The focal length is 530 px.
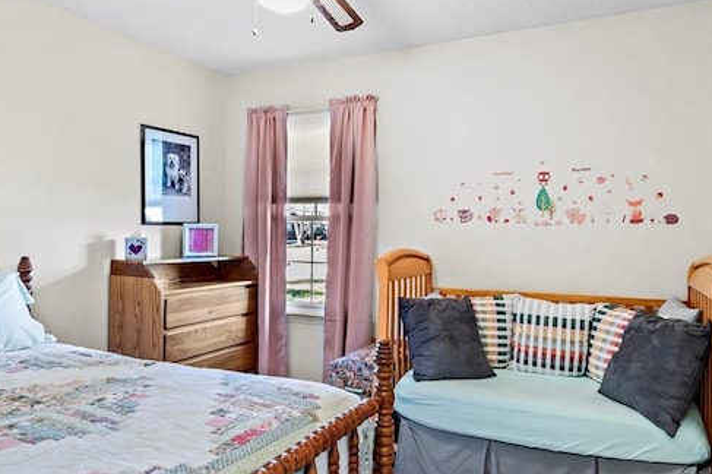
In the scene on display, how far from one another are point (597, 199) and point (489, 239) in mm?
646

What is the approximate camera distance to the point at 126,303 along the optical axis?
3154mm

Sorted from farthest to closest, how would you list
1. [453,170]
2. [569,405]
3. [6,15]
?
[453,170], [6,15], [569,405]

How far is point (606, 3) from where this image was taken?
2842 millimetres

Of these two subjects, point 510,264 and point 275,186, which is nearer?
point 510,264

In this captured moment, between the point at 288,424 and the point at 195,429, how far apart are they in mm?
249

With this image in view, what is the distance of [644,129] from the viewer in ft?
9.61

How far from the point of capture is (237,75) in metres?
4.14

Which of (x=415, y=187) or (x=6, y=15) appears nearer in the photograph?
(x=6, y=15)

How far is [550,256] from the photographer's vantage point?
10.3ft

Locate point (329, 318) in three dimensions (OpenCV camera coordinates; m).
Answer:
(-0.18, 0.56, 3.64)

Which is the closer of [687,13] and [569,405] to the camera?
[569,405]

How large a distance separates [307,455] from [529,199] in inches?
93.4

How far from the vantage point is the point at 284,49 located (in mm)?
3545

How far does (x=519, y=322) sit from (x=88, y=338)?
250 cm

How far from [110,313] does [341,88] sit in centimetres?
214

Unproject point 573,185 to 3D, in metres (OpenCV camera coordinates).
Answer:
(1.26, -0.30, 3.08)

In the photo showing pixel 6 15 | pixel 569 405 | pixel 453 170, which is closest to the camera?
pixel 569 405

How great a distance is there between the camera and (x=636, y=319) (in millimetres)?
2377

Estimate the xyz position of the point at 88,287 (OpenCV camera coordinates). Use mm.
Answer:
(-1595, 301, 3094)

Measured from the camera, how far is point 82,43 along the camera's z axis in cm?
305

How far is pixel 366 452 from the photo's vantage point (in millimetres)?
1666

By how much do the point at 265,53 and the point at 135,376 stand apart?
8.21 ft
